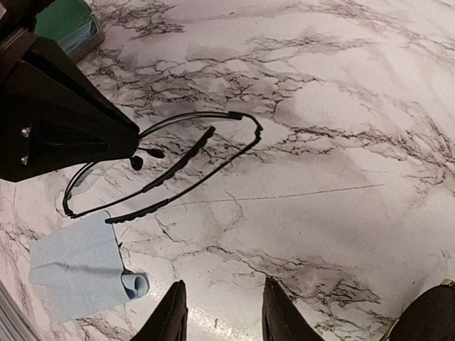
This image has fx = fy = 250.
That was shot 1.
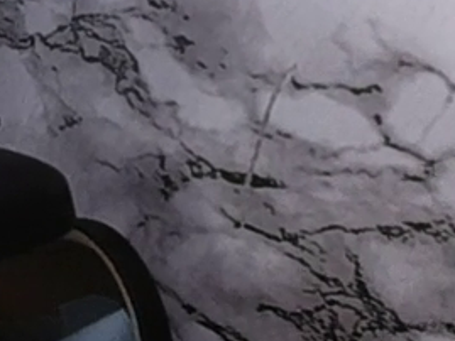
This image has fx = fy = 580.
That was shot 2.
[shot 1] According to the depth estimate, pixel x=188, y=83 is 8.4 in from the camera.
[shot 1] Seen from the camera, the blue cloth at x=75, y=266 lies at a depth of 7.5 in.
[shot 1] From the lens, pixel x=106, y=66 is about 9.9 in away.
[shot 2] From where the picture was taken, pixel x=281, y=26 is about 4.1 in away.
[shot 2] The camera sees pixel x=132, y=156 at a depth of 4.8 in.
